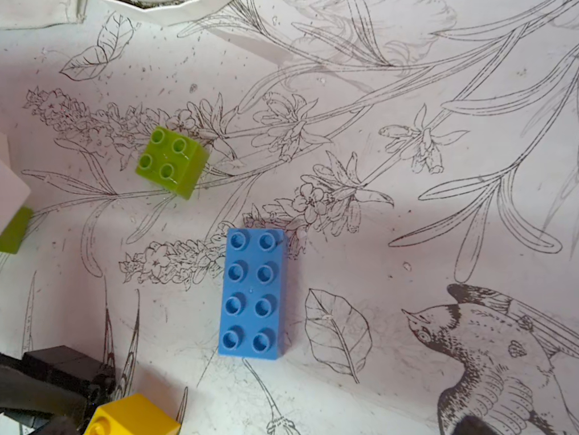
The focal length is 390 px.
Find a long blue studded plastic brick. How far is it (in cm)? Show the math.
Position in the image: (252, 298)
Edge pixels: (223, 292), (282, 294)
Span in the image = √((282 − 223)² + (294 − 292)²) = 59 px
True span ≈ 3.2 cm
Depth = focal length × true span ÷ span in the image = 390 × 3.2 ÷ 59 = 21.2 cm
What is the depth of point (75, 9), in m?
0.291
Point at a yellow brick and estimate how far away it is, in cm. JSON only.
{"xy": [130, 434], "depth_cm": 18.3}
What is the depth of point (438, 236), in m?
0.208
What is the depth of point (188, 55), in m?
0.268
